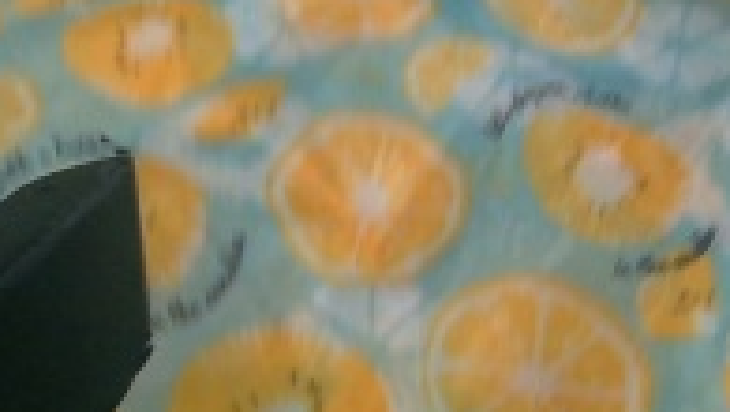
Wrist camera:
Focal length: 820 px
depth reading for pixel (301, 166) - 214 mm
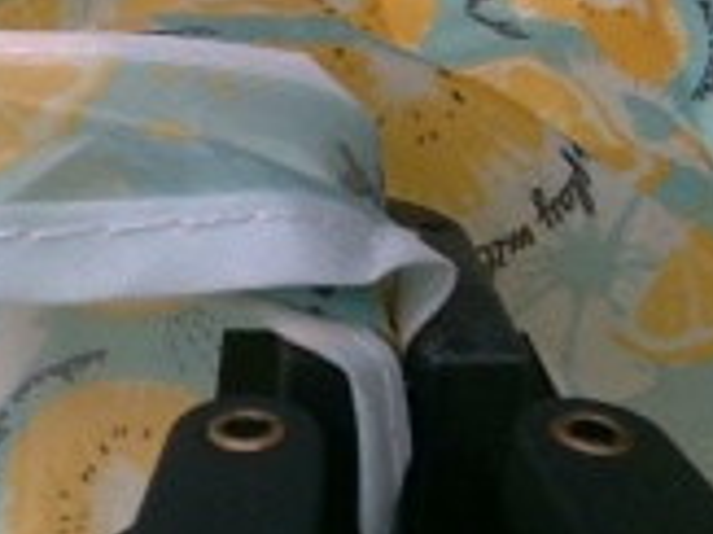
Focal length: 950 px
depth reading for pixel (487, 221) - 178 mm
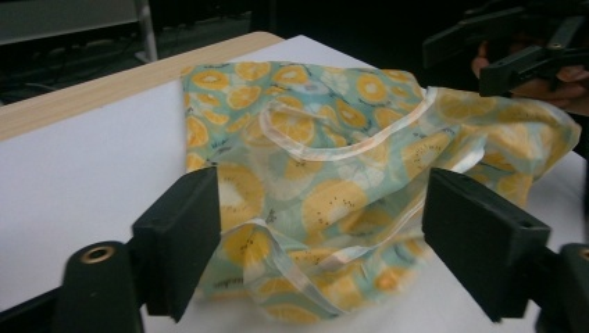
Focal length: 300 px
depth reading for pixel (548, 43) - 217 mm
